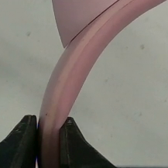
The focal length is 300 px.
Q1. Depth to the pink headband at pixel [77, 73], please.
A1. 12.4 cm

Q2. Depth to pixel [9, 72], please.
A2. 40.7 cm

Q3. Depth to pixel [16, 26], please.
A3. 41.7 cm

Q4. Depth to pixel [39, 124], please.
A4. 12.6 cm

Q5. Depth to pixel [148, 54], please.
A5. 48.2 cm

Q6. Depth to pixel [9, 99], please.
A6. 40.2 cm

